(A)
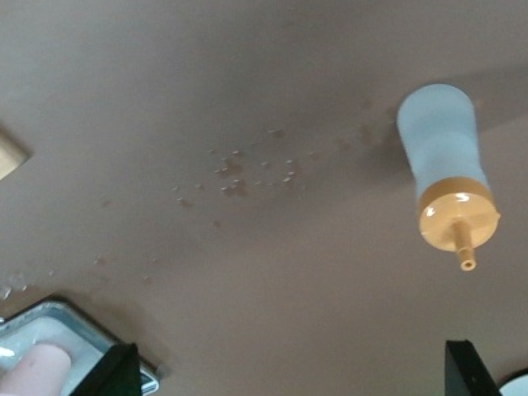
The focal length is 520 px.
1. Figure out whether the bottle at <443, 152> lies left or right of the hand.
Right.
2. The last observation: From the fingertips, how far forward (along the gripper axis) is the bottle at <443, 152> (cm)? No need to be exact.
23 cm.
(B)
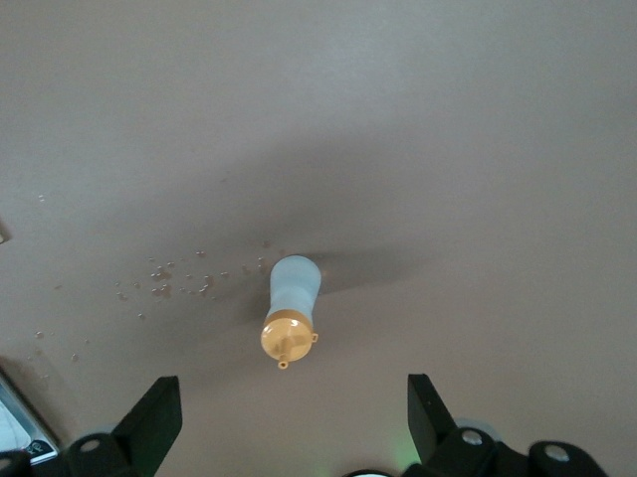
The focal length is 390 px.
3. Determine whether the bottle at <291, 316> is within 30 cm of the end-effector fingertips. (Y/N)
Y.
